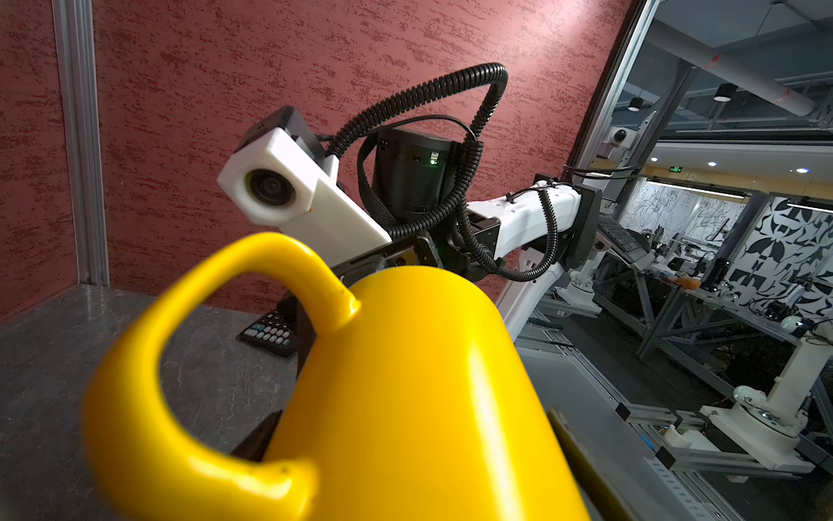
(1) The yellow mug at (421, 348) — how much sideways and how much up or down to line up in mm?
Solution: 2 mm right / 36 mm up.
